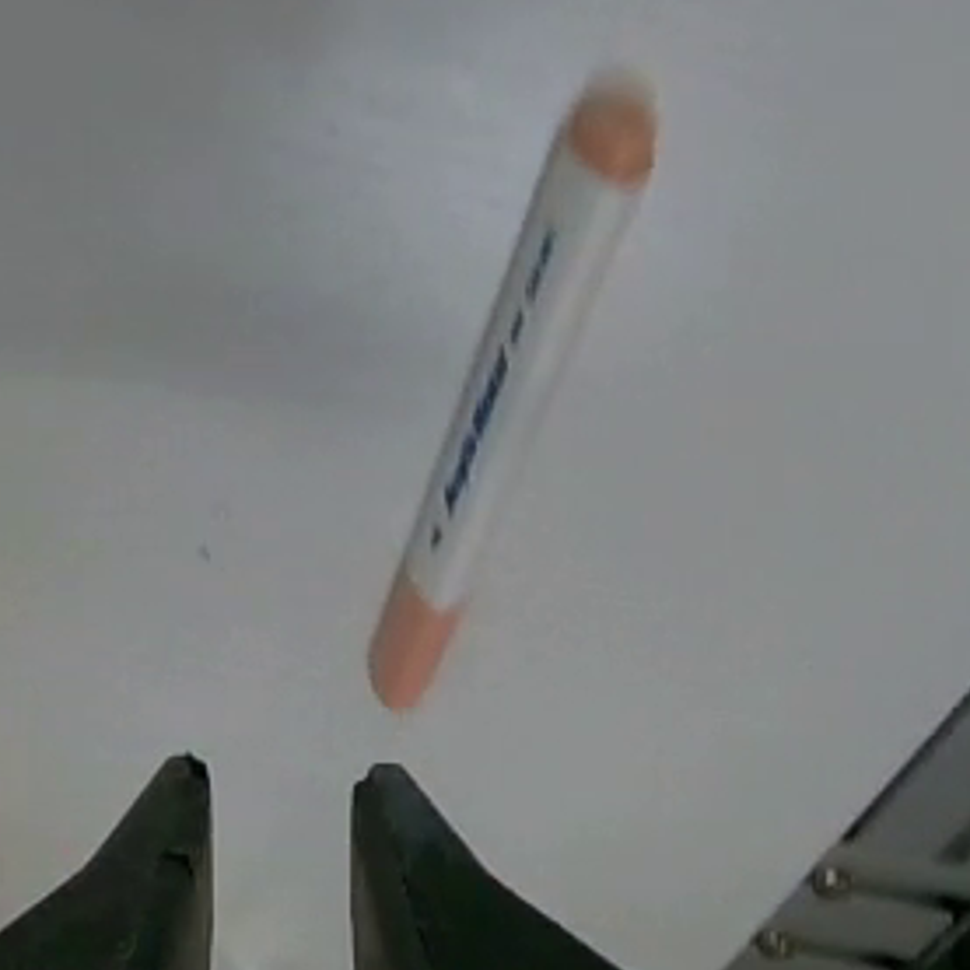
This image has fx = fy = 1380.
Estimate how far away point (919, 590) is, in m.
0.25
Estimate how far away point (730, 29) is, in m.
0.18
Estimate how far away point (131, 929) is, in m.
0.10
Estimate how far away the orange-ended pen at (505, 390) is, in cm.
23.8
